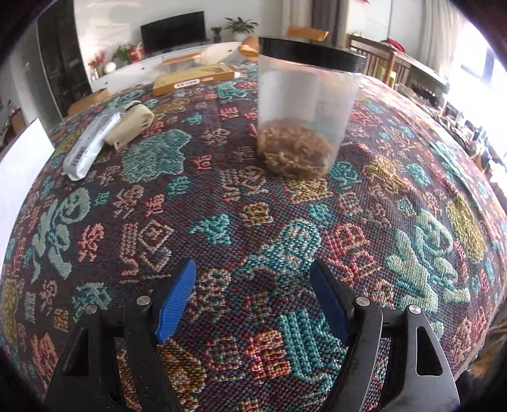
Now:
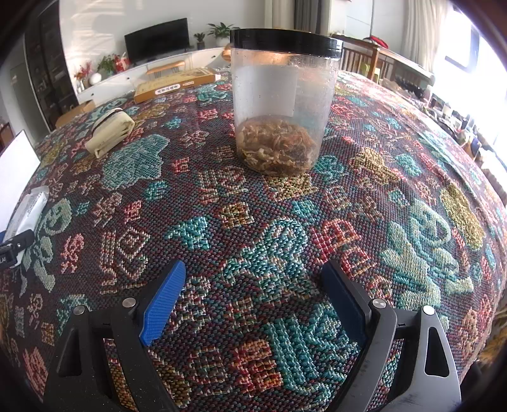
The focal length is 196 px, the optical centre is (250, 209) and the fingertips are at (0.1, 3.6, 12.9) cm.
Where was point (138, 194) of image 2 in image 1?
[160, 188]
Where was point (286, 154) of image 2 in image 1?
[304, 159]
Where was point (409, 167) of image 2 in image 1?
[419, 177]
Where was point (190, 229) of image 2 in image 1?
[213, 226]
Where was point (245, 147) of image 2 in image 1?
[266, 150]
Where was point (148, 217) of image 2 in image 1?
[170, 212]
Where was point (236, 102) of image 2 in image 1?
[261, 106]
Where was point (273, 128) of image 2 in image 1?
[293, 132]
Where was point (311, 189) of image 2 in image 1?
[326, 194]
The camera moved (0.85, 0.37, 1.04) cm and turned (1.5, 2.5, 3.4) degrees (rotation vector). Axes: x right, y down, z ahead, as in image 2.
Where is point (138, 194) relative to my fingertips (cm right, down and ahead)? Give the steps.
Match in image 1: (160, 188)
Lens distortion: too large to triangulate
Estimated depth ≈ 15.7 cm
Right of the camera ≈ -10.2 cm
Down from the camera ≈ -1.4 cm
From the fingertips = (right, down, depth) - fingertips = (-10.2, -1.4, 15.7) - (0.1, 3.6, 12.9) = (-10.3, -5.0, 2.8) cm
Is that point where the fingertips would close? no
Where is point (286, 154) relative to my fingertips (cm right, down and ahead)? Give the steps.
Match in image 1: (304, 159)
Lens distortion: small
Without the rotation = (304, 159) rotated by (-1.5, -2.5, -3.4) degrees = (292, 162)
Shift in y = 162 - 154 = 8 px, too small to triangulate
Estimated depth ≈ 15.4 cm
Right of the camera ≈ 2.9 cm
Down from the camera ≈ -4.5 cm
From the fingertips = (right, down, depth) - fingertips = (2.9, -4.5, 15.4) - (0.1, 3.6, 12.9) = (2.8, -8.1, 2.5) cm
Is that point where the fingertips would close? no
